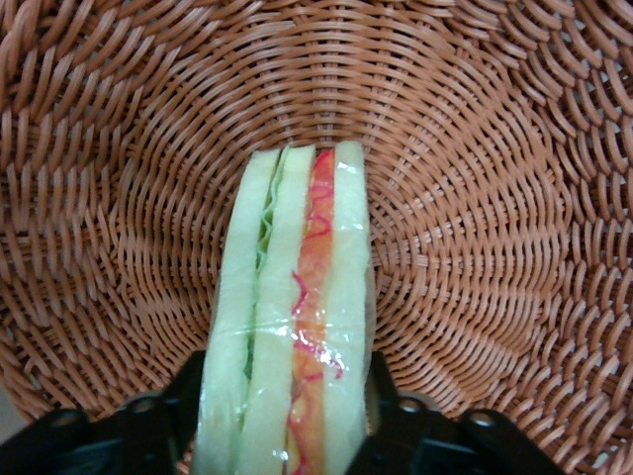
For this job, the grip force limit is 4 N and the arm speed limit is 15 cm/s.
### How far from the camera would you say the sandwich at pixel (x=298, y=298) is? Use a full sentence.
The distance between the lens and the sandwich at pixel (x=298, y=298) is 118 millimeters.

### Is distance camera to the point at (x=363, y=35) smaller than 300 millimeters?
Yes.

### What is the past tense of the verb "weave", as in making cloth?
The past tense of "weave" is "wove".

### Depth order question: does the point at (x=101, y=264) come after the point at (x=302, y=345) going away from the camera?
Yes.

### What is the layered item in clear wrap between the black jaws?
A wrapped sandwich

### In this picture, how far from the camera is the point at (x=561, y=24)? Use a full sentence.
Measured from the camera, the point at (x=561, y=24) is 136 millimeters away.

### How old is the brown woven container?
I can't tell its age from the photo.

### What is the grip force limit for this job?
The grip force limit is 4 N.

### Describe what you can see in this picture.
A sandwich in clear wrap is held between black gripper jaws. Behind it is a brown woven wicker basket that fills most of the view. The sandwich has pale bread with green and orange-red layers.

